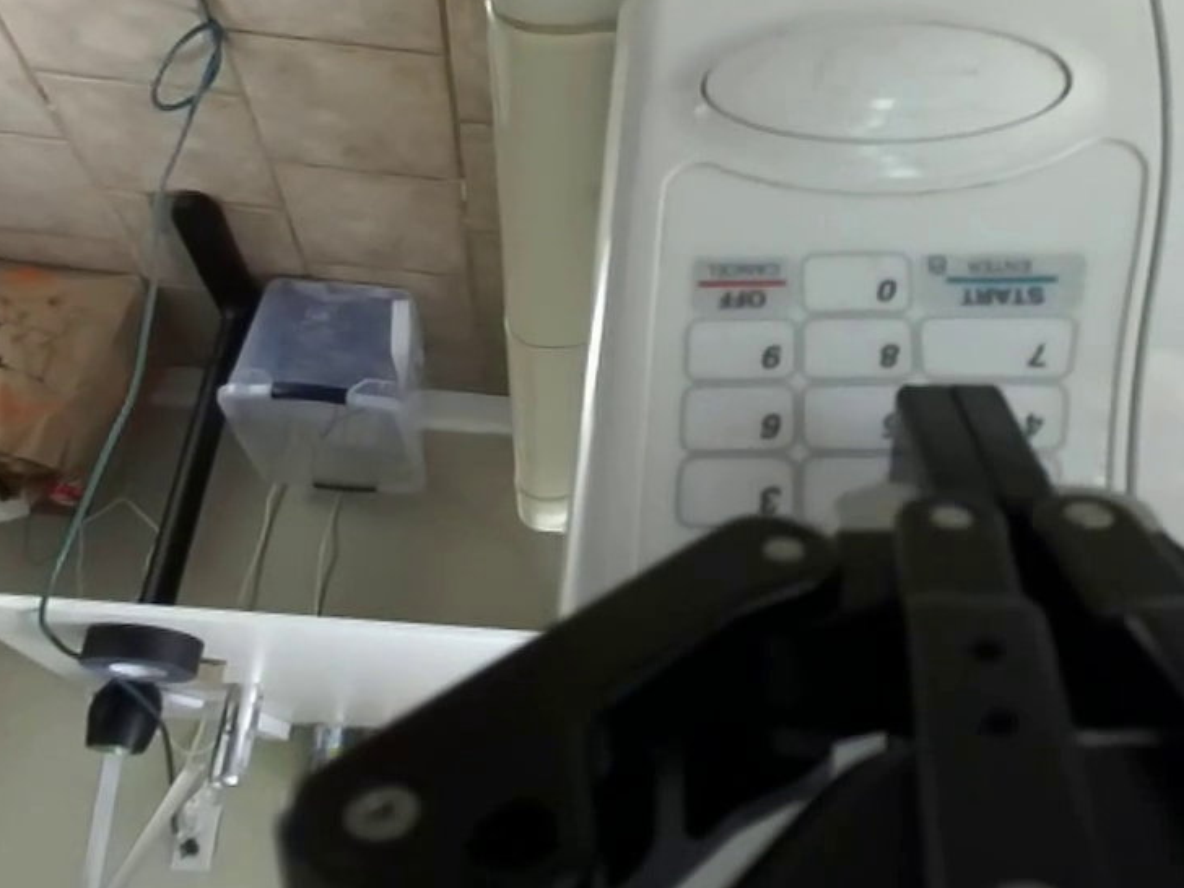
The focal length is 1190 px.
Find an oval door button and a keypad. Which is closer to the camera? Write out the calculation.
Oval door button: at (885, 83), depth ≈ 20.9 cm
Keypad: at (739, 417), depth ≈ 18.5 cm
Compare the depths: 18.5 < 20.9
Closer to the camera: keypad
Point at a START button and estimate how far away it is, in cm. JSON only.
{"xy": [1001, 296], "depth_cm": 19.0}
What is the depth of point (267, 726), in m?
2.01
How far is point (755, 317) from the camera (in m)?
0.19
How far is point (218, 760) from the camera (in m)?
1.92
